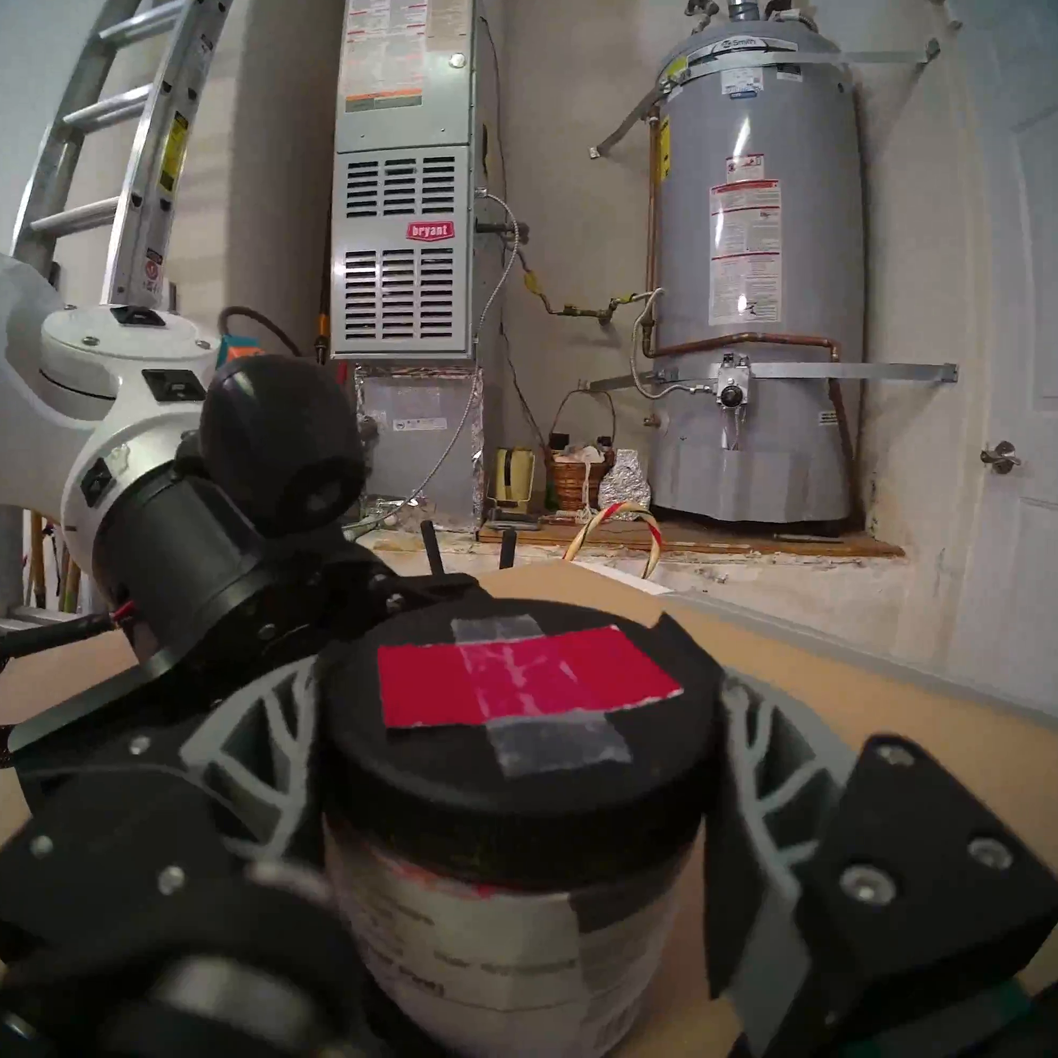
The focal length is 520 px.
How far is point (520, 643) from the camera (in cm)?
11.0
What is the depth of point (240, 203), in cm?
123.0
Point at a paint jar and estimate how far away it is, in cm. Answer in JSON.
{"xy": [505, 890], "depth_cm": 7.2}
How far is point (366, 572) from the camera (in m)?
0.162
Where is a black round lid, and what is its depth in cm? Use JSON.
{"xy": [430, 791], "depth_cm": 7.2}
